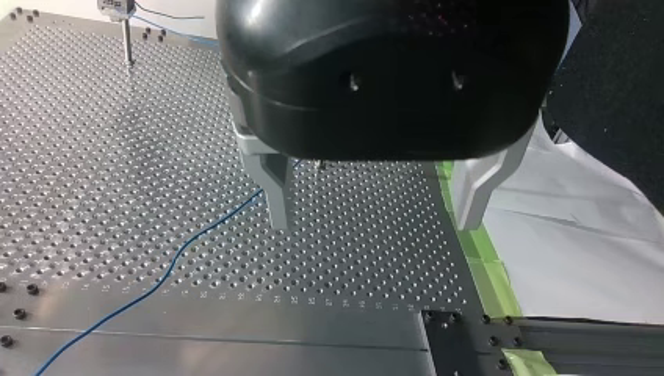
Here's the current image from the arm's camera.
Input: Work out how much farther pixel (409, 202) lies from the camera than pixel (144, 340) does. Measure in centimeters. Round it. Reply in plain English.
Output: 25 cm behind.
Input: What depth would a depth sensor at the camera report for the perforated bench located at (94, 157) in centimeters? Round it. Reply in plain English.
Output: It's 65 cm away.
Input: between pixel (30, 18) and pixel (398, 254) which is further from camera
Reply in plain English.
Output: Pixel (30, 18).
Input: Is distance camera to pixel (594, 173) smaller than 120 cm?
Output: Yes.
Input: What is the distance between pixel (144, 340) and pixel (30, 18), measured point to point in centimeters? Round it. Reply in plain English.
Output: approx 78 cm
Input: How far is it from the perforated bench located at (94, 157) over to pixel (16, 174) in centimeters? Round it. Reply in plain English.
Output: Close to 9 cm.
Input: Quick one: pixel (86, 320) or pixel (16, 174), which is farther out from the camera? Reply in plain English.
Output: Pixel (16, 174) is the farther one.
